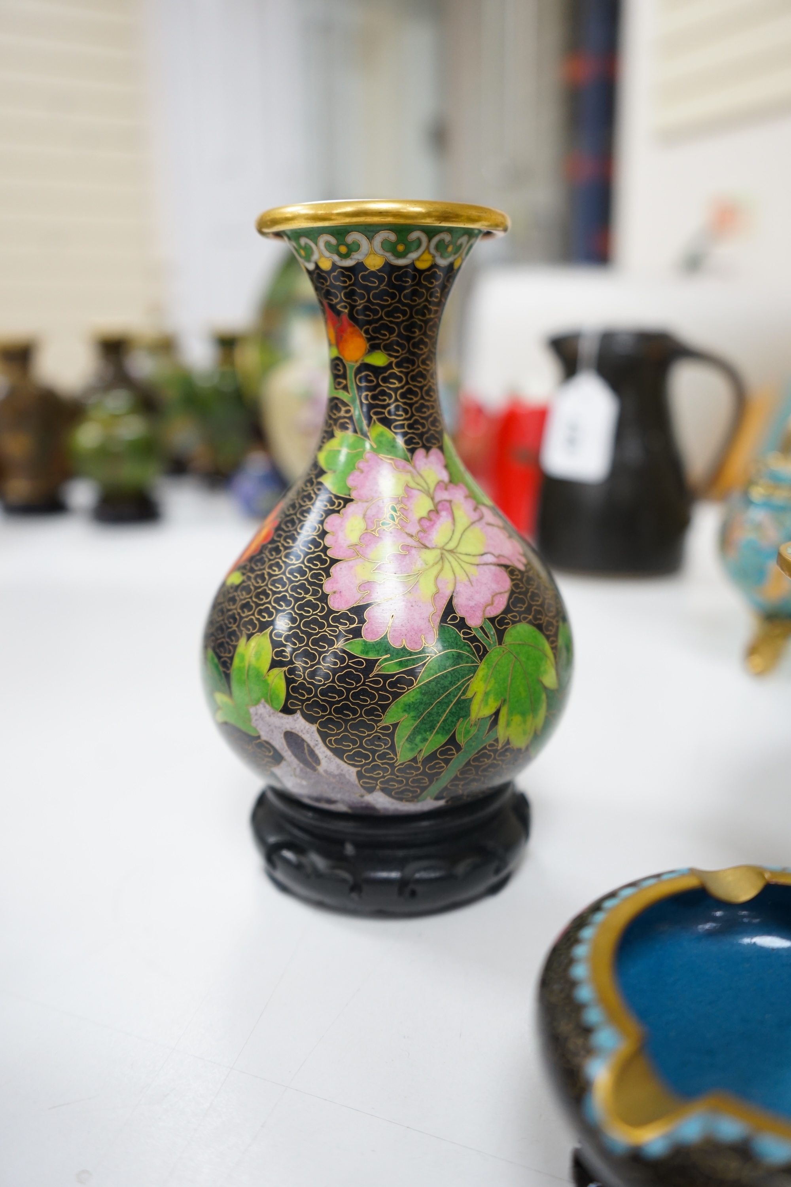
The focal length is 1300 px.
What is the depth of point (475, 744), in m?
0.37
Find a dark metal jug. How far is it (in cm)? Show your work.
Position in the image: (636, 469)
Edges: (605, 571), (659, 334)
Apparent size = √((659 − 605)² + (571 − 334)²) = 243 px
Actual size ≈ 12.4 cm
Depth = focal length × actual size / apparent size = 1300 × 12.4 / 243 = 66.3 cm
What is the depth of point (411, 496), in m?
0.38
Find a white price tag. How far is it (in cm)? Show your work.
Position in the image: (581, 430)
Edges: (570, 481), (592, 370)
Apparent size = √((592 − 570)² + (481 − 370)²) = 113 px
Actual size ≈ 5.7 cm
Depth = focal length × actual size / apparent size = 1300 × 5.7 / 113 = 65.6 cm
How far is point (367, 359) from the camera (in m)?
0.38
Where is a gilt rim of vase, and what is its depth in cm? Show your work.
Position in the image: (381, 215)
Edges: (258, 217), (506, 215)
Apparent size = √((506 − 258)² + (217 − 215)²) = 248 px
Actual size ≈ 6.8 cm
Depth = focal length × actual size / apparent size = 1300 × 6.8 / 248 = 35.6 cm
